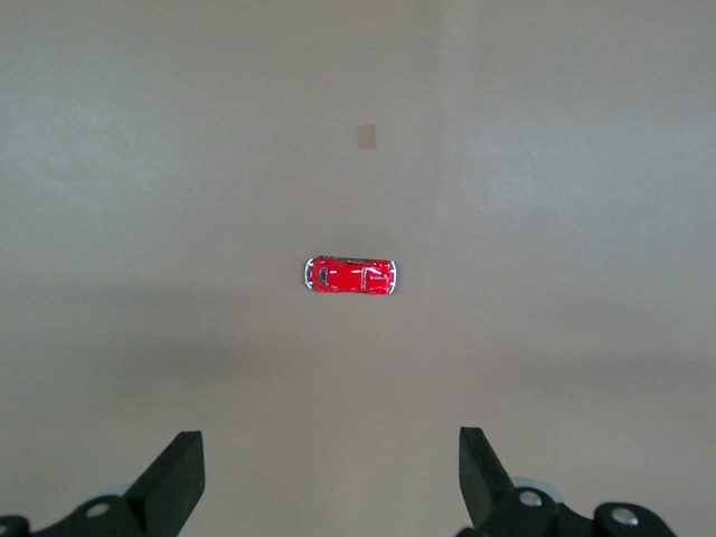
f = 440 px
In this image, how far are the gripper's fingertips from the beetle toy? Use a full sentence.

The straight-line distance between the gripper tips and the beetle toy is 39.0cm.

